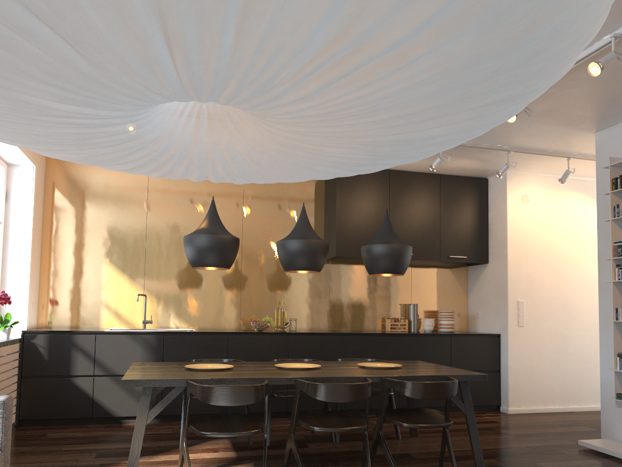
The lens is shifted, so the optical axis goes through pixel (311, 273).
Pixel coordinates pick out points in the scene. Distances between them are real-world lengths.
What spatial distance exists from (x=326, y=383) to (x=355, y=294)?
334 cm

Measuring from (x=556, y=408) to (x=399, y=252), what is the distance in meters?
3.44

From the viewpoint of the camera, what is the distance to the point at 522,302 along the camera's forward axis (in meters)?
6.19

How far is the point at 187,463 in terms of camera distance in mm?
3222

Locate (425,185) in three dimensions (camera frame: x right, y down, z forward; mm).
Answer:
(1361, -1047, 6386)

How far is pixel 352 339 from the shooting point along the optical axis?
228 inches

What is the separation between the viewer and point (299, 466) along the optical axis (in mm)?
3379

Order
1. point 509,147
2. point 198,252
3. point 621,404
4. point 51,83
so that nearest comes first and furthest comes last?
point 51,83 < point 198,252 < point 621,404 < point 509,147

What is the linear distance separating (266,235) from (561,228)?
3506mm

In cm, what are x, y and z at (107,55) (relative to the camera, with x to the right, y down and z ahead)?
(-28, -30, 74)

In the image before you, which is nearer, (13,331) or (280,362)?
(280,362)

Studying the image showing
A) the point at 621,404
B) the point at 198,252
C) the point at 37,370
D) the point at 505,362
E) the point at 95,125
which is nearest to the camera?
the point at 95,125

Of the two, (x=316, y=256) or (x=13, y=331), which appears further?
(x=13, y=331)

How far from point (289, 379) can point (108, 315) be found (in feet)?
10.3

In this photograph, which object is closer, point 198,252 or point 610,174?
point 198,252

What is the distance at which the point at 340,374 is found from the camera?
3713 mm

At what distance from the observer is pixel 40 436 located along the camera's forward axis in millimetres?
4611

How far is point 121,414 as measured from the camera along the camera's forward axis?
16.9 feet

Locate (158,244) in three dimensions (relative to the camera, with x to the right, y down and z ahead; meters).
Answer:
(-1.70, -0.33, 6.02)

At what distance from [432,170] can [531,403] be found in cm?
294

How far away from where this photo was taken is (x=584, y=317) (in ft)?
21.0

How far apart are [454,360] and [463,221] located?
1.68 metres

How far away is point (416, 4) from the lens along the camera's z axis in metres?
0.67
